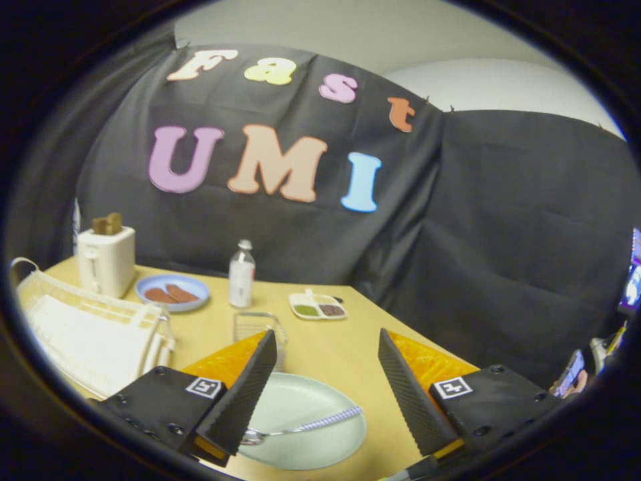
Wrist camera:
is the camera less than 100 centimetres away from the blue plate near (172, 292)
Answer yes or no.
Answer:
Yes
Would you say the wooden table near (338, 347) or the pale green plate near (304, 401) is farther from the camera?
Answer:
wooden table
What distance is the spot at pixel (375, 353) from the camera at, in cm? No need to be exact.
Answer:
43
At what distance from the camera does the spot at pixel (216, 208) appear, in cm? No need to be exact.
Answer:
80
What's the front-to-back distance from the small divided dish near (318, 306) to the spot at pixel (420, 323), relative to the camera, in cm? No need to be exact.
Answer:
35
